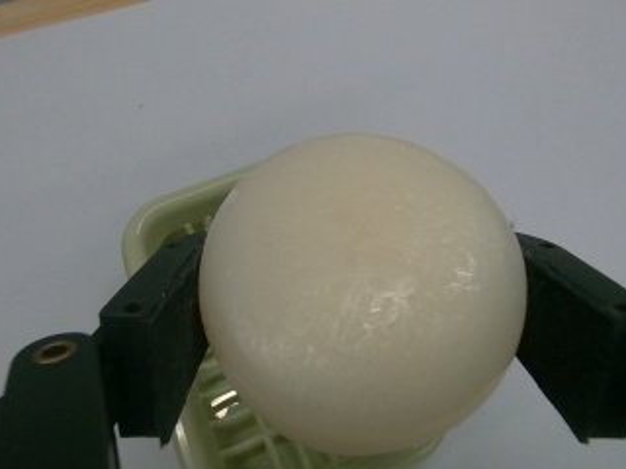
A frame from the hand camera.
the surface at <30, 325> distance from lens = 7 inches
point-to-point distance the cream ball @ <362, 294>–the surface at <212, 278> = 1 inch
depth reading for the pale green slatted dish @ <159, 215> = 6 inches
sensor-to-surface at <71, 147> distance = 9 inches
